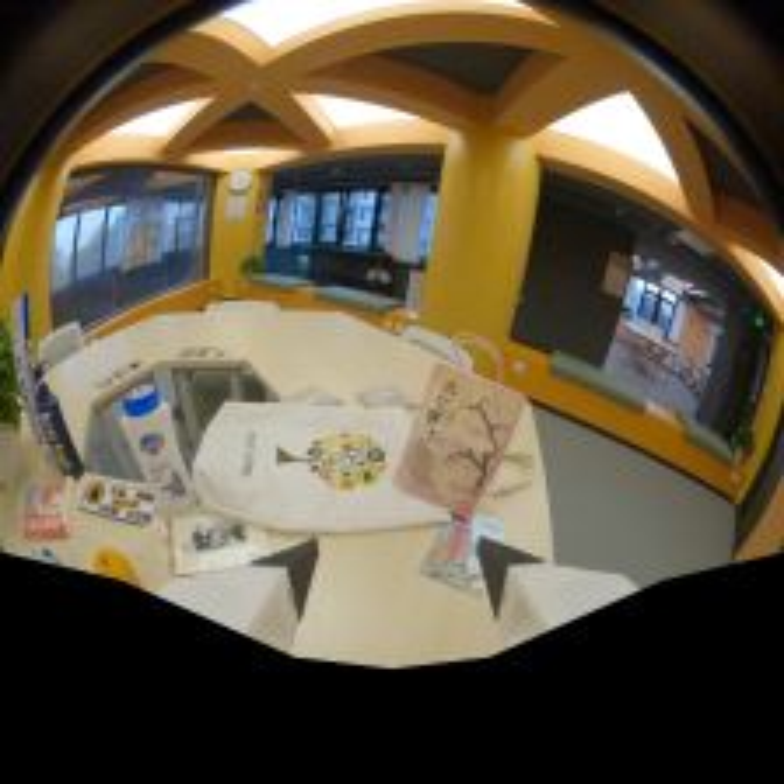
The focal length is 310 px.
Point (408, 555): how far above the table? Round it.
0.00 m

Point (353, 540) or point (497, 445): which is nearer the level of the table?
point (353, 540)

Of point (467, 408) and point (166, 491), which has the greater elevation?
point (467, 408)

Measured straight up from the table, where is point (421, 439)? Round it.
0.09 m

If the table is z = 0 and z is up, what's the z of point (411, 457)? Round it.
0.06 m

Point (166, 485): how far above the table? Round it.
0.06 m

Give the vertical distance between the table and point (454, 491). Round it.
0.04 m

